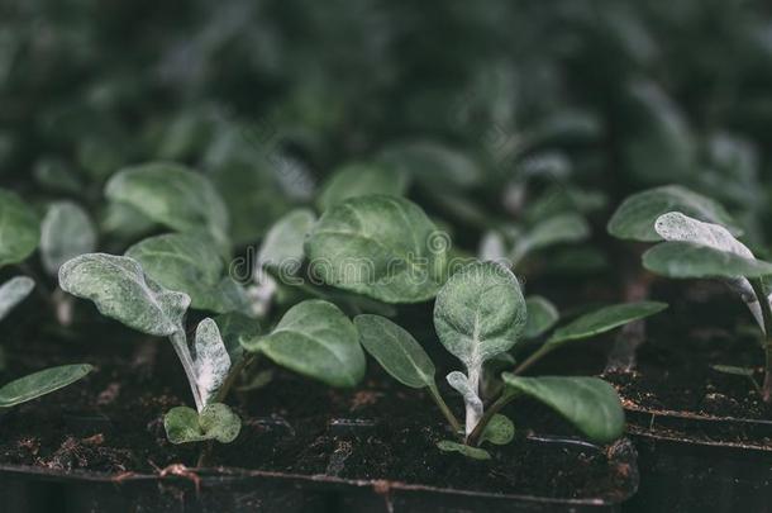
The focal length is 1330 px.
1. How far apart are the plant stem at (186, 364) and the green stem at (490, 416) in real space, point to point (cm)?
5.6 cm
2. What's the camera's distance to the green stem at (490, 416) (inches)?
9.4 in
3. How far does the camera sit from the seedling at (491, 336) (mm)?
243 mm
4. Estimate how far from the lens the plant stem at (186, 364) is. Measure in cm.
24.3 cm
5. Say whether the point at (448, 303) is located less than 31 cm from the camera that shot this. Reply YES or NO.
YES
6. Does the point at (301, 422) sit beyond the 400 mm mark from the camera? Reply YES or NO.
NO
